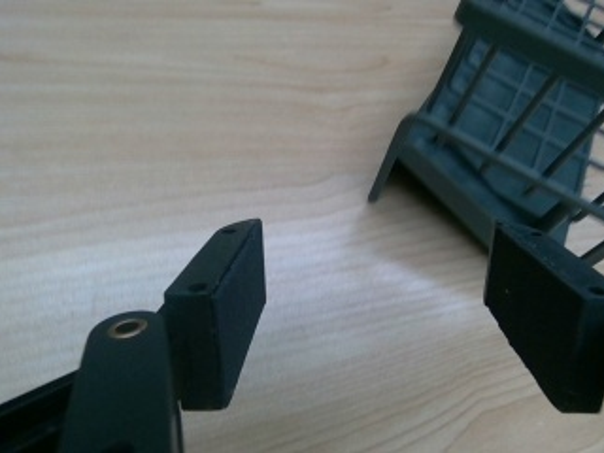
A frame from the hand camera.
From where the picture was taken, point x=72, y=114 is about 20.5 cm away.
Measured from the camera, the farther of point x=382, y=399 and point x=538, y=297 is point x=382, y=399.
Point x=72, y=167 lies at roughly 19.0 cm from the camera.
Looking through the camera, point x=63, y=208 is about 17.8 cm away.
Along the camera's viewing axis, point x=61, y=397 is 6.5 cm out.
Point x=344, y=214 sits 19.6 cm from the camera.
